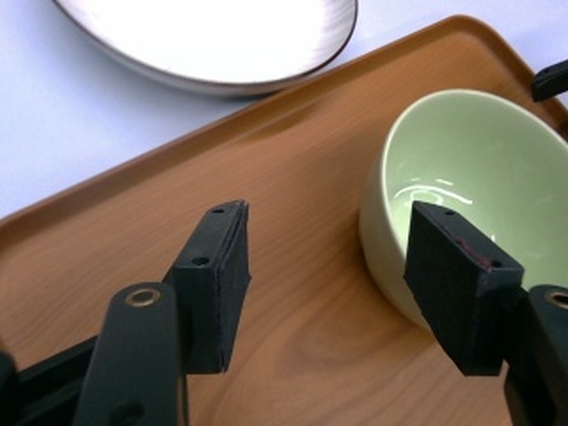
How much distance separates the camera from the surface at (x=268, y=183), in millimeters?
I'd estimate 258 mm.
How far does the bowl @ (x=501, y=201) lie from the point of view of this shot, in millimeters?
That's 273 mm.
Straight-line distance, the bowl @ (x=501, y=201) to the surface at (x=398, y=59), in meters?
Roughly 0.157 m in a straight line.
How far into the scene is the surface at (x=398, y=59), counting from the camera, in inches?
Around 13.5 in.
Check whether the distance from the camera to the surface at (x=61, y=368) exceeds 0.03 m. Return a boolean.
true
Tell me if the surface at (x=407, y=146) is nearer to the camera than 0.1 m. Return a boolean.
false
